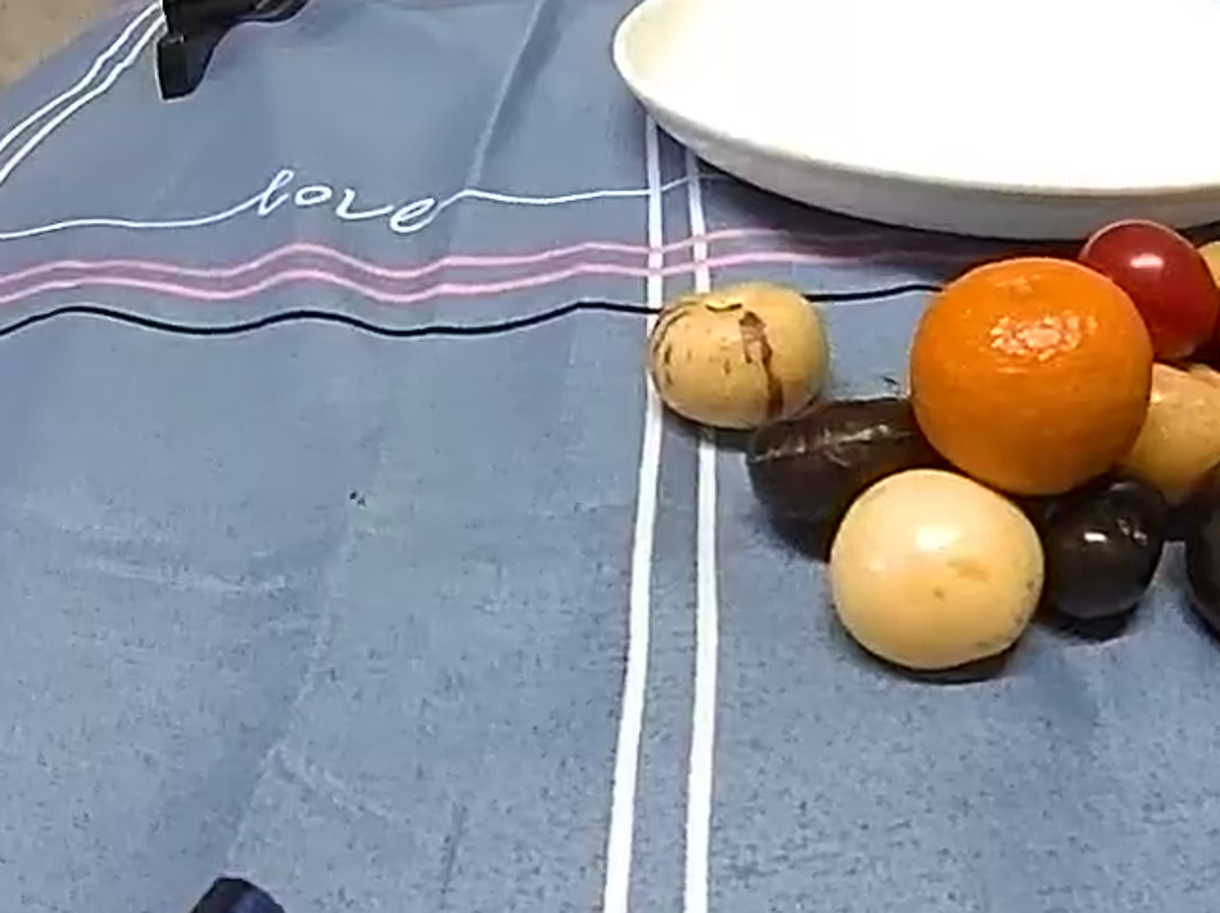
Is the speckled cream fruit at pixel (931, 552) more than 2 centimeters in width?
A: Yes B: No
A
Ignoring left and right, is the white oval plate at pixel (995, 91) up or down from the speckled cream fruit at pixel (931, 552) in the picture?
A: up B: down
A
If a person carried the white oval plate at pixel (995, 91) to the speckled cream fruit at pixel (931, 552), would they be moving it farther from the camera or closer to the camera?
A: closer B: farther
A
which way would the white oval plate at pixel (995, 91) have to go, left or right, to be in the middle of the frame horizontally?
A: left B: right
A
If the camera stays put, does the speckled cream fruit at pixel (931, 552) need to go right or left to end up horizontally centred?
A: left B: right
A
